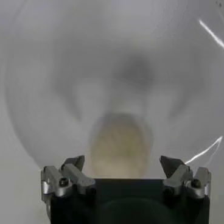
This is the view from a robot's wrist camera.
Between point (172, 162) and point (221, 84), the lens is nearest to point (172, 162).
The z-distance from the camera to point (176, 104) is 291 millimeters.
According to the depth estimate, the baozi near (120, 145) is 285 millimeters from the camera.
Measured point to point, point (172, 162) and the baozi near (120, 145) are 102 millimeters apart.
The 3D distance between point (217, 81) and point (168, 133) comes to 104 millimeters.
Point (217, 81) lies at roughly 289 millimeters from the camera.
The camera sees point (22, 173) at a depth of 283 millimeters.
